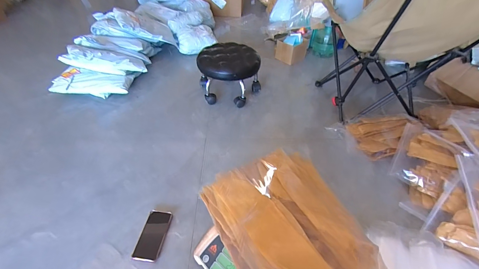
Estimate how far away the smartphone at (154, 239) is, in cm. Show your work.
Edges: (163, 211), (142, 261)
Real span parallel to the image plane ~ 17.1 cm
Span in the image = sqrt((163 - 142)**2 + (261 - 211)**2) = 54 px
Focal length ~ 250 px
Depth = focal length * real span / span in the image = 250 * 17.1 / 54 = 79.2 cm
